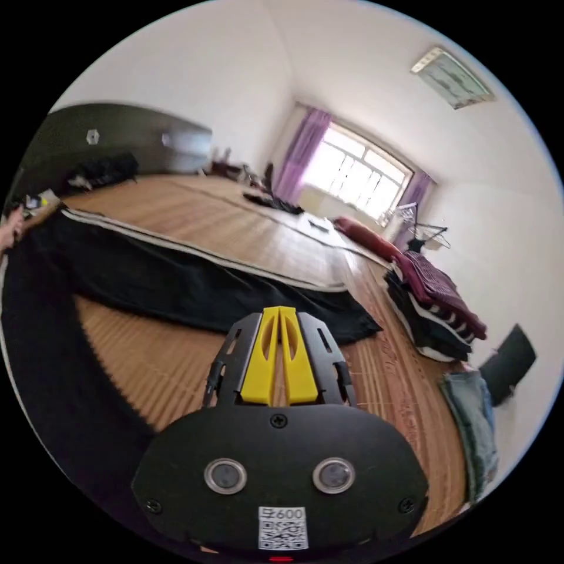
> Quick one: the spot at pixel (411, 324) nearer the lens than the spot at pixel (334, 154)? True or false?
True
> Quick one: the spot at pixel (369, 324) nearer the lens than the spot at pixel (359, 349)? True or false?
False
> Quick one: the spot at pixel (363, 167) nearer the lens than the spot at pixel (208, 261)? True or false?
False
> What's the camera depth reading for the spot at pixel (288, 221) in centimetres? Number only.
91.0
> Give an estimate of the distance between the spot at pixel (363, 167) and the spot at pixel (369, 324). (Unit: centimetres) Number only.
493.1
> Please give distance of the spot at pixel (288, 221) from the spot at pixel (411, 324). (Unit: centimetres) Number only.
79.0
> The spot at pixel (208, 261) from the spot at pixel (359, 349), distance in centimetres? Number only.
38.2
